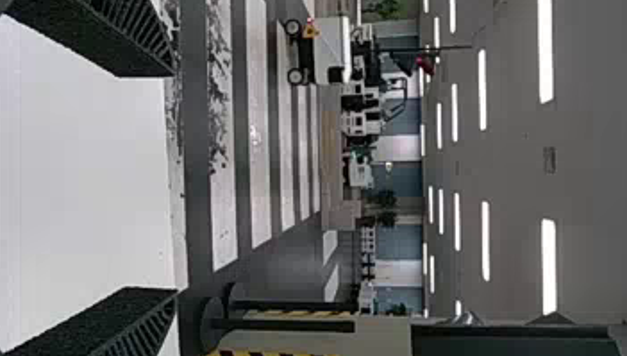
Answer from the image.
Query: Order the point at 517,154 and the point at 58,147 by distance to the camera: which is closest?
Result: point at 58,147
Query: From this vantage point, how far off is the point at 433,296 (m)?
Result: 12.29
Query: I want the one farther from the camera, the point at 377,201 or the point at 447,8.
Result: point at 377,201
Query: The point at 50,151 or the point at 320,208, which one's closer?
Result: point at 50,151
